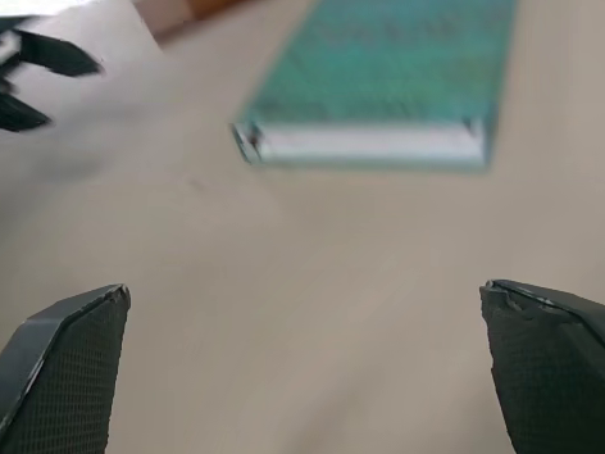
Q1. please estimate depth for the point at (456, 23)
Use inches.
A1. Roughly 14.3 inches.

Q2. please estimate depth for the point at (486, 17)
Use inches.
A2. Roughly 14.2 inches.

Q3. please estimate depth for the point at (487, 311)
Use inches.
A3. Roughly 4.0 inches.

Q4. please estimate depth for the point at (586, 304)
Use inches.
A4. Roughly 3.2 inches.

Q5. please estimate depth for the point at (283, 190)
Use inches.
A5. Roughly 13.1 inches.

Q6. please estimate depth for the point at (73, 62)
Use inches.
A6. Roughly 16.5 inches.

